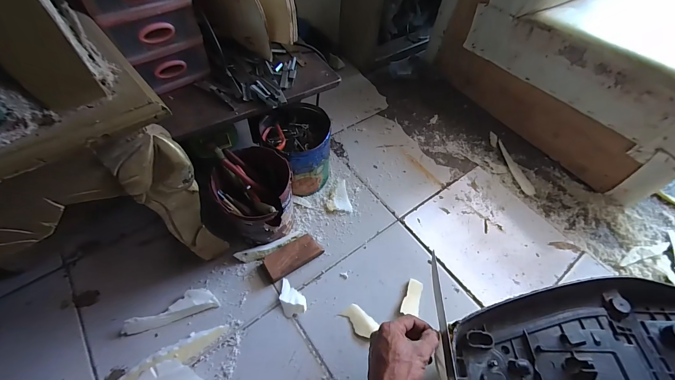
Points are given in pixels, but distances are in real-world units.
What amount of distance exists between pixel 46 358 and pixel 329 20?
98.2cm

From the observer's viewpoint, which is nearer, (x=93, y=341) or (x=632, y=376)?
(x=632, y=376)

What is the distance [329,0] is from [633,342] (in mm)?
1001

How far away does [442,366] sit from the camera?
0.399 metres

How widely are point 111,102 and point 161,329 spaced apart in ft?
1.288

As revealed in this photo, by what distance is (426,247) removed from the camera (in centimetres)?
61.3

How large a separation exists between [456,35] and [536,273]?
0.689 m

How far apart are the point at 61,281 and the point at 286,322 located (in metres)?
0.412

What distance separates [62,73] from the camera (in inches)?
9.58

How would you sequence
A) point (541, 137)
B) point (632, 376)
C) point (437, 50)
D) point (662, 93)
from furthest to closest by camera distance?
point (437, 50) → point (541, 137) → point (662, 93) → point (632, 376)

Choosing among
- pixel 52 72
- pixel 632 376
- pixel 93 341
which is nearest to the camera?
pixel 52 72

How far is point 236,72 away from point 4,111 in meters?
0.322

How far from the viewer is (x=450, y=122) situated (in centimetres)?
87.0

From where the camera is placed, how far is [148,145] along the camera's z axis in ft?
1.040

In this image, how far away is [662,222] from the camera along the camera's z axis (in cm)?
69.5

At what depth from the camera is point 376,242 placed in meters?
0.619

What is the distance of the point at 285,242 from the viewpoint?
58.3cm

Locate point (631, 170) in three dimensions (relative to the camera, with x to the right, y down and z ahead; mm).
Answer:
(672, -45, 663)

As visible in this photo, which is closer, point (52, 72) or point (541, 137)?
point (52, 72)

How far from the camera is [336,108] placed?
0.852 m

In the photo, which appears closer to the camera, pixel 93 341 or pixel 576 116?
pixel 93 341

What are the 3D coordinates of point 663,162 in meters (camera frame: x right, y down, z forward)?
(0.681, -0.057, 0.607)

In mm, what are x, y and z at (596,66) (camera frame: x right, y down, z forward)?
(561, -267, 629)
